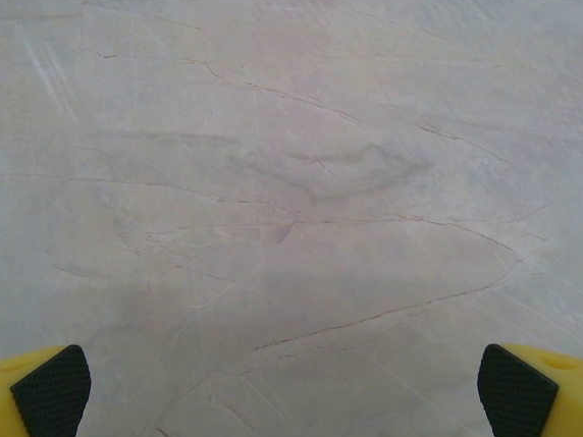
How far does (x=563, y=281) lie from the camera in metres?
0.167

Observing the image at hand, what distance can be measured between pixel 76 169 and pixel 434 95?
7.94 inches

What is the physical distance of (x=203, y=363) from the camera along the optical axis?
143 mm

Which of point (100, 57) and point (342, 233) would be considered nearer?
point (342, 233)

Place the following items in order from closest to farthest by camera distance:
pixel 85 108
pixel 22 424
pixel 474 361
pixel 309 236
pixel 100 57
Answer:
pixel 22 424 → pixel 474 361 → pixel 309 236 → pixel 85 108 → pixel 100 57

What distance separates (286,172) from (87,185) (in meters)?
0.097

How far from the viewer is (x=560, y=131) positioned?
222 mm

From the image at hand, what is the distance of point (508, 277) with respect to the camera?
0.167 m

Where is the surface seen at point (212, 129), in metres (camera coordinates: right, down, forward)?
(-0.042, -0.048, 0.213)

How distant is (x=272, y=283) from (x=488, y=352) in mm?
88

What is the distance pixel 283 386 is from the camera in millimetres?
139

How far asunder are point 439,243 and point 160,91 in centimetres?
17.3

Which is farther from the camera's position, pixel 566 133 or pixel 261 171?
pixel 566 133

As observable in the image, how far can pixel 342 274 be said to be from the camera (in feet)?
0.545

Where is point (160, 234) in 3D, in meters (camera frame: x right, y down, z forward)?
(-0.058, 0.007, 0.174)

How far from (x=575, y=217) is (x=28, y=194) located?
25.6 cm

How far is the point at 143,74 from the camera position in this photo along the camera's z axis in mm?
239

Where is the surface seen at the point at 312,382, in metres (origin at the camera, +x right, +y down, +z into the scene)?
(0.007, 0.058, 0.141)

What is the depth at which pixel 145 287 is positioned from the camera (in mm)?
160

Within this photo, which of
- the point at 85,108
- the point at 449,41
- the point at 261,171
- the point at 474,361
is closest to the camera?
the point at 474,361

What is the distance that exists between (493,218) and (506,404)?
118 millimetres

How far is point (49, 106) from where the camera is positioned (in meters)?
0.220

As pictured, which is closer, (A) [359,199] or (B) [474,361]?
(B) [474,361]
